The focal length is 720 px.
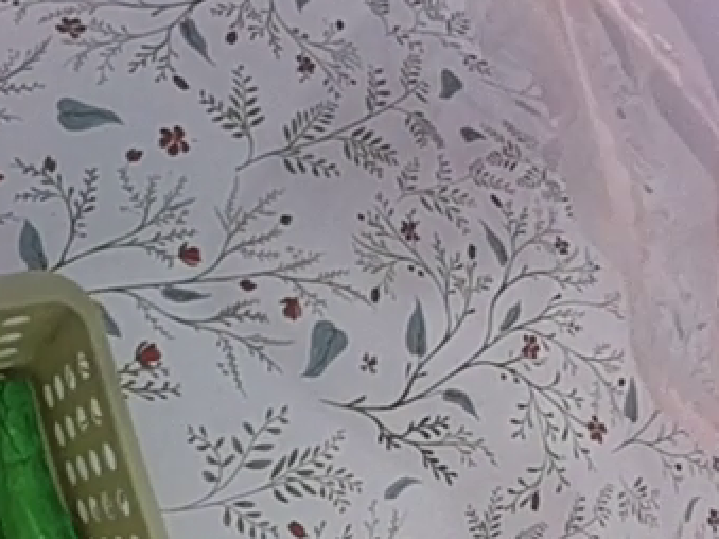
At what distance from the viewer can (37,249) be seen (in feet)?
0.93

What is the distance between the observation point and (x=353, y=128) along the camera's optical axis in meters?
0.41

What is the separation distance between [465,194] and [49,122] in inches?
9.92

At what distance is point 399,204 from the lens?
41.3 centimetres

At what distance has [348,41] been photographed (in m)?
0.44

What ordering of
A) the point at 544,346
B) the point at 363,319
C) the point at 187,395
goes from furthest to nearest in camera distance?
the point at 544,346 → the point at 363,319 → the point at 187,395

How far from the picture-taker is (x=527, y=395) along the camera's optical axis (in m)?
0.42

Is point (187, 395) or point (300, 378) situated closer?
point (187, 395)

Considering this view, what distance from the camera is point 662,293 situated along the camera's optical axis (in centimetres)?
22.1

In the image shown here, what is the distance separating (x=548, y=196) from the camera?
50.2 cm

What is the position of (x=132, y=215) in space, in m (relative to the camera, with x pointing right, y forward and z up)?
(-0.102, 0.315, 0.025)

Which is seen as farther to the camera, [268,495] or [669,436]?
[669,436]

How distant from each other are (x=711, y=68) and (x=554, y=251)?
0.33m

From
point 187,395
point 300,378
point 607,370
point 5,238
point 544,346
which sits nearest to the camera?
point 5,238

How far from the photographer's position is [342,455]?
333 mm

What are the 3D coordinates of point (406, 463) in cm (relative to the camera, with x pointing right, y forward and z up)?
(2.4, 35.2, -9.6)

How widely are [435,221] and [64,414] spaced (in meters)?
0.25

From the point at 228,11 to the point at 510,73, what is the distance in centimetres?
23.5

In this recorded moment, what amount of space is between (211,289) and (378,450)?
0.11 meters

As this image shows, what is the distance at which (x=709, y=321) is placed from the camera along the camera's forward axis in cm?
22.6

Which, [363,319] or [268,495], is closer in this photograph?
[268,495]

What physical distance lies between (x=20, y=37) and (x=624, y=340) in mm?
431

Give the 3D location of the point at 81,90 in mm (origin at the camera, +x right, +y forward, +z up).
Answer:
(-131, 322, 88)
